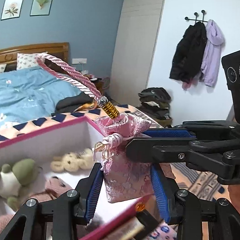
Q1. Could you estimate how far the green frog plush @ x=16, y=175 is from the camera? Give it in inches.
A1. 8.6 inches.

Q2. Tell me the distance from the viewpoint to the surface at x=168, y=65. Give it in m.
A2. 1.611 metres.

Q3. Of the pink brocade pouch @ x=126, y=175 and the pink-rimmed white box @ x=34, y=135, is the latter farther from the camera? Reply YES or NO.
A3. YES.

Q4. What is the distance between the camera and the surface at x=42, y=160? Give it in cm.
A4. 31.2 centimetres.

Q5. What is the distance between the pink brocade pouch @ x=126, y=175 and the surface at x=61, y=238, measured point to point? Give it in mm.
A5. 77 millimetres.

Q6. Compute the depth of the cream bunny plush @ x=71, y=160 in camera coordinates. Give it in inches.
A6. 12.2 inches.

